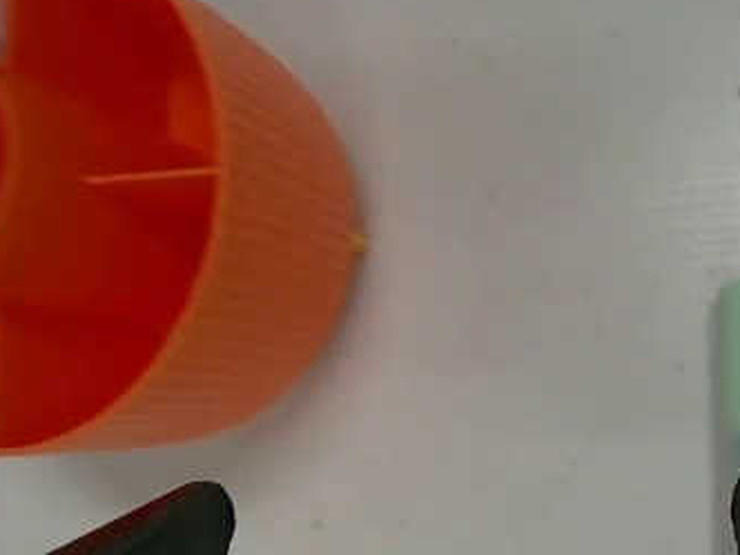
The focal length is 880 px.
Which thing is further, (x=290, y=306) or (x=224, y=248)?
(x=290, y=306)

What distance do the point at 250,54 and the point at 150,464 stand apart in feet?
0.539

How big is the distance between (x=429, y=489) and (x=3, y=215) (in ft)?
0.501

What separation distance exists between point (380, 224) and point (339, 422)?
72 millimetres

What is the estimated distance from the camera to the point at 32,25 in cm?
28.2

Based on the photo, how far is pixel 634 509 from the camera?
26.6 cm

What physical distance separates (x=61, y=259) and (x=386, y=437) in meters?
0.119

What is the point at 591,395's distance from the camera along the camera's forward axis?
27.8cm

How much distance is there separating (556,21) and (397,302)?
4.33 inches

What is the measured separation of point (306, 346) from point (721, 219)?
0.139 meters

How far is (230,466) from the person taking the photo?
33.3 centimetres

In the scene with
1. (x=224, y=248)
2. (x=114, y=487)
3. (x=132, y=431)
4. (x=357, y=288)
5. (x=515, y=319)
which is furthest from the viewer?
(x=114, y=487)

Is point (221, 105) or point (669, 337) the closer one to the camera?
point (221, 105)

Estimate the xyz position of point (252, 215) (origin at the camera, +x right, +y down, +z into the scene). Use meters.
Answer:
(-0.030, -0.016, 0.243)

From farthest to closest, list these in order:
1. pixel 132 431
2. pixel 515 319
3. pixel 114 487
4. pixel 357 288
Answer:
pixel 114 487 → pixel 357 288 → pixel 515 319 → pixel 132 431

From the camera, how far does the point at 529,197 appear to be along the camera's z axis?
299mm

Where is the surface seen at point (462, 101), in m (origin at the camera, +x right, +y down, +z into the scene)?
(0.033, -0.061, 0.315)

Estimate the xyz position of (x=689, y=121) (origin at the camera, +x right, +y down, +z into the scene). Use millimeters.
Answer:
(103, -51, 279)

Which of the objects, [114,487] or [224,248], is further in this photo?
[114,487]

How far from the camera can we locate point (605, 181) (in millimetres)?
288

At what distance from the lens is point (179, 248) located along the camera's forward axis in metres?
0.286

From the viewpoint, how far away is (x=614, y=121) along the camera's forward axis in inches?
11.41

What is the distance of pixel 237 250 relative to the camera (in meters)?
0.239
